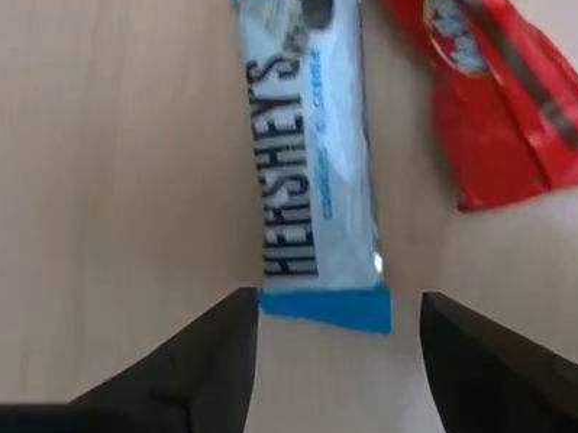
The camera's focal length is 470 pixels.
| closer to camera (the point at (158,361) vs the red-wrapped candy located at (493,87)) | the point at (158,361) |
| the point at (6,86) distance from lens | 142 mm |
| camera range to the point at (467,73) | 97 mm |
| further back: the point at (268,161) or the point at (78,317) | the point at (78,317) |
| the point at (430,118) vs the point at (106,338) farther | the point at (106,338) |
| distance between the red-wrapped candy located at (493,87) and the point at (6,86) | 135 mm |
